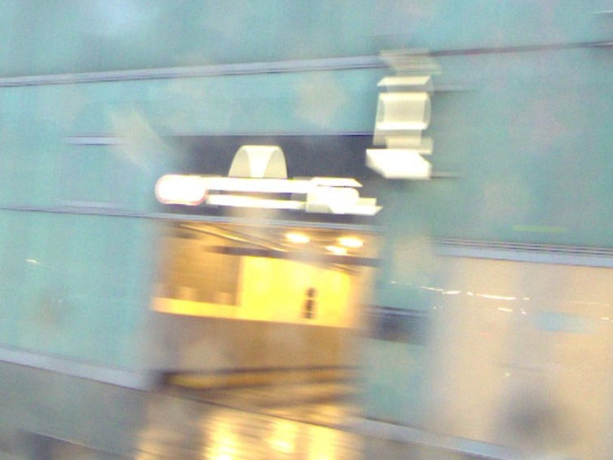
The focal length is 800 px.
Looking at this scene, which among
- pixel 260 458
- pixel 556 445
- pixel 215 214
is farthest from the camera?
pixel 215 214

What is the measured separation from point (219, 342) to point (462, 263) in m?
5.36

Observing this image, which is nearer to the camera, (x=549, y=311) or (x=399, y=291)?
(x=549, y=311)

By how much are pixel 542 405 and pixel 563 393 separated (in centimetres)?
25

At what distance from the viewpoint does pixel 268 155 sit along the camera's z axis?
11137 millimetres

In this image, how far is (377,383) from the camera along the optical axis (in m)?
10.2

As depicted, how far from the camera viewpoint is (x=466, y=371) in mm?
9782

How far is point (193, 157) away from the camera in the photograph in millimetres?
11625

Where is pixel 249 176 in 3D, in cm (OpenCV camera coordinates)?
(-79, -70, 1117)

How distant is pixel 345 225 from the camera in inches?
415

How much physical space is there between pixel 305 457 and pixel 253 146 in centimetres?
466

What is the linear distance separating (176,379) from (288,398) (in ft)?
6.32

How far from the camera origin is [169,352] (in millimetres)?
12370

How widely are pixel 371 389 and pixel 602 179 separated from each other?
137 inches

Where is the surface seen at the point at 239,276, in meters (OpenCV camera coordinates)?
(-2.96, 1.96, 35.04)

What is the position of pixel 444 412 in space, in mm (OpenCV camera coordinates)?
(1621, 2106, 9793)

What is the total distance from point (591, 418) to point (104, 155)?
760 cm

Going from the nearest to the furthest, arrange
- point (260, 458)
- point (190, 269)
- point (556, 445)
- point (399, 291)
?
point (260, 458)
point (556, 445)
point (399, 291)
point (190, 269)

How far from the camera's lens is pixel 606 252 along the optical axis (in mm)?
9383

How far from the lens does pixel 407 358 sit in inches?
397

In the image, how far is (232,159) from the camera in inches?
448

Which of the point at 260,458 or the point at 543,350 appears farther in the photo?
the point at 543,350

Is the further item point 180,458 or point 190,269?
point 190,269
